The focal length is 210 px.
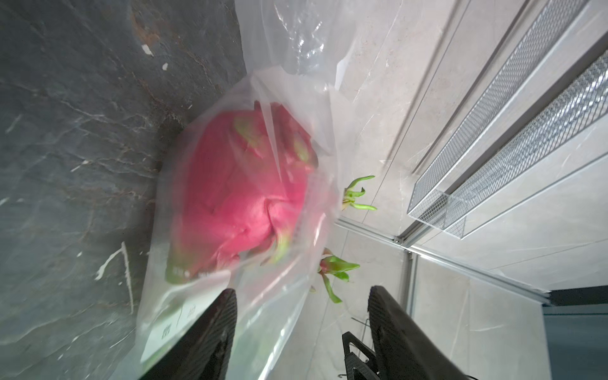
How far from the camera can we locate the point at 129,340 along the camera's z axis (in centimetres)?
18.7

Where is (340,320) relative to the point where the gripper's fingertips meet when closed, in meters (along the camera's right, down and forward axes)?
(0.146, 0.459, 0.735)

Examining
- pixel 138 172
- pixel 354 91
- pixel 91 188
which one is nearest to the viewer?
pixel 91 188

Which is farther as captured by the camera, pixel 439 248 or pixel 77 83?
pixel 439 248

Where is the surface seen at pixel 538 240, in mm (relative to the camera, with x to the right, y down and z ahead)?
(659, 156, 595)

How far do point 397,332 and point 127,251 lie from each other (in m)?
0.187

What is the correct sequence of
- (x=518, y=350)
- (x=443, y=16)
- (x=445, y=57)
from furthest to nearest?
(x=518, y=350) → (x=445, y=57) → (x=443, y=16)

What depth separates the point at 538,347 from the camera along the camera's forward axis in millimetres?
750

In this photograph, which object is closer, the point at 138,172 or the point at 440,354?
the point at 440,354

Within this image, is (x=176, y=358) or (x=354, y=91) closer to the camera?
(x=176, y=358)

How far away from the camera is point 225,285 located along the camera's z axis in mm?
152

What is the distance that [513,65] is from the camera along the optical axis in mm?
297

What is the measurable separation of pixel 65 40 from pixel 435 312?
1089mm

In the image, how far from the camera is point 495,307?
0.816 metres

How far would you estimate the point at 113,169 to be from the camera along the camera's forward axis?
0.135 meters

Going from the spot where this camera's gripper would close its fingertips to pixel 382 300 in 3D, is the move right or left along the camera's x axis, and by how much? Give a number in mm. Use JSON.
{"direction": "right", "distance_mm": 31}

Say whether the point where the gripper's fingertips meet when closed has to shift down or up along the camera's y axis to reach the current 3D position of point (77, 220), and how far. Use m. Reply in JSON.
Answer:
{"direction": "up", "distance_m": 0.029}

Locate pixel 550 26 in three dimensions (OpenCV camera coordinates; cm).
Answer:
(28.4, -16.7, 24.3)

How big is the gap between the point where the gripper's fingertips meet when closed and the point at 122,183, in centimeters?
13.9

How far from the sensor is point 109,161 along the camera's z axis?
13.1cm

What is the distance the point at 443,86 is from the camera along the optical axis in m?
0.384

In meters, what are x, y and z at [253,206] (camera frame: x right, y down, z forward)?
(-0.032, 0.015, 0.136)

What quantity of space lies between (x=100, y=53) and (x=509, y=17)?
44.8cm

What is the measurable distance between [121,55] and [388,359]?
19.3 centimetres

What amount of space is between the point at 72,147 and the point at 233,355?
209 mm

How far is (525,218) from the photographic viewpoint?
548mm

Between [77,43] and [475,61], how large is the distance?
1.526 ft
